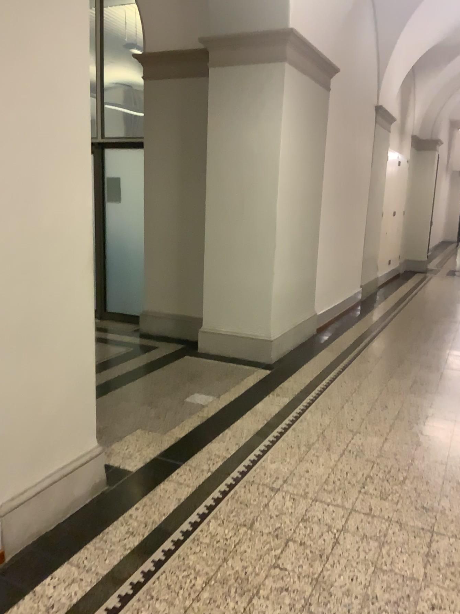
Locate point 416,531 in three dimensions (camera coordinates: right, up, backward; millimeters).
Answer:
(907, -1091, -2680)

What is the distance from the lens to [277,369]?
4926 millimetres

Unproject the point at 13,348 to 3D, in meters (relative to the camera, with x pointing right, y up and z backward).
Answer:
(-0.92, -0.18, -2.35)

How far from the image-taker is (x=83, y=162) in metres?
2.63

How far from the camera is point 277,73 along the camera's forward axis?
4.98m

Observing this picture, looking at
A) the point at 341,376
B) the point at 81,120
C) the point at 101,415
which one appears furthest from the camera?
the point at 341,376

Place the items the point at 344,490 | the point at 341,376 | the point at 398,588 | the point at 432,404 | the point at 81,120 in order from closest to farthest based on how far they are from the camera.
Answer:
the point at 398,588
the point at 81,120
the point at 344,490
the point at 432,404
the point at 341,376

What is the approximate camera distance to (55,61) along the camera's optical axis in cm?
239

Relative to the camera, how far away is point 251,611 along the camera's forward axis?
6.93 ft

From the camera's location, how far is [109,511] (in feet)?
9.03

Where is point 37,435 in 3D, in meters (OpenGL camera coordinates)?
(-0.89, -0.60, -2.55)

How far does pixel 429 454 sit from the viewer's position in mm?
3506

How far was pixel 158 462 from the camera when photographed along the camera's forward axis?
3.27 m

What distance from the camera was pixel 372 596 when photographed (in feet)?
7.33

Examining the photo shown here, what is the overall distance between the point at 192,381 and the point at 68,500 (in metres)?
1.99

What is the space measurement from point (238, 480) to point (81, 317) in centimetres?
126

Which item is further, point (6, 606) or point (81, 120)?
point (81, 120)

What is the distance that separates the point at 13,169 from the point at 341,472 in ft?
7.78

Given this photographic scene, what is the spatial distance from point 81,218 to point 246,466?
169 centimetres

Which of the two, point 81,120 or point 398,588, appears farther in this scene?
point 81,120

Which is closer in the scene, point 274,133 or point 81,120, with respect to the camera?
point 81,120

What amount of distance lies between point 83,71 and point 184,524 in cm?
219

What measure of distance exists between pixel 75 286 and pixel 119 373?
2.23m
